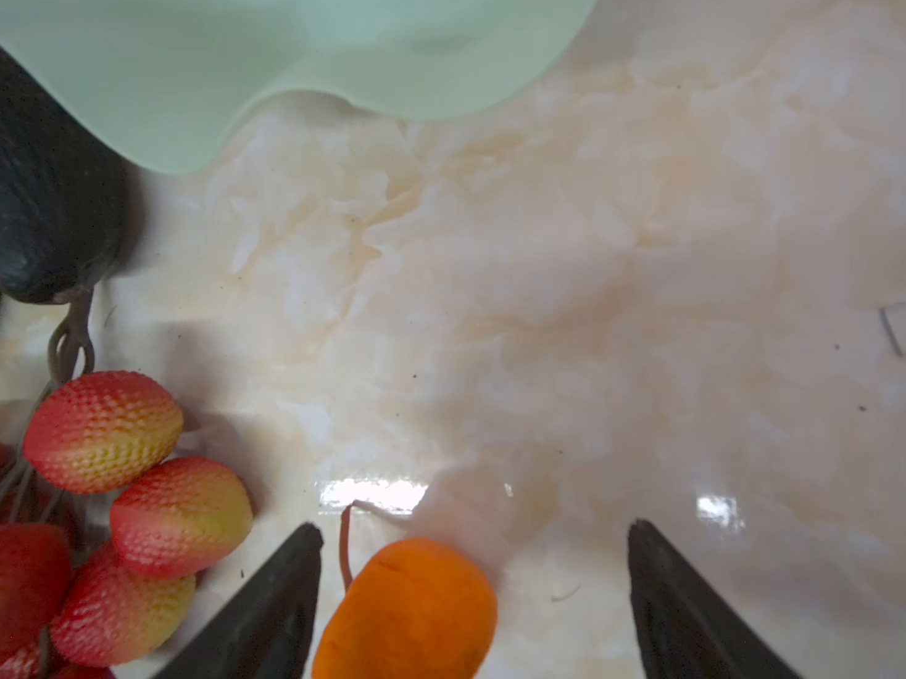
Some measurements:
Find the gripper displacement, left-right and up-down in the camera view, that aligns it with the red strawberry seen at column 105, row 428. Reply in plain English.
That's 10.7 centimetres to the left and 0.2 centimetres up.
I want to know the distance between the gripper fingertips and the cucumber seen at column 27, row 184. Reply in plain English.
I'd put it at 16.9 centimetres.
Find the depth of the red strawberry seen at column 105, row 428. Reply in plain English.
Roughly 12.3 centimetres from the viewpoint.
